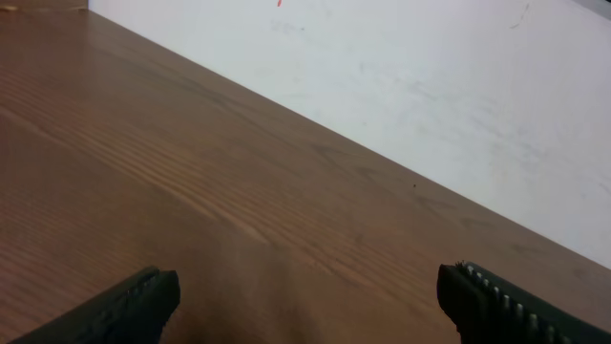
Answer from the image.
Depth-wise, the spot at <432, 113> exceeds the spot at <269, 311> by 0.307 m.
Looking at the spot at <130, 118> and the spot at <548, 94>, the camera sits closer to the spot at <130, 118>.
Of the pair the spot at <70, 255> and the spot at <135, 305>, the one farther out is the spot at <70, 255>.
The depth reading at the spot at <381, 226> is 0.422 m.
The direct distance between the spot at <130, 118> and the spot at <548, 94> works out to 0.642 m.
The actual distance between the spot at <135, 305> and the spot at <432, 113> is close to 0.577 m.
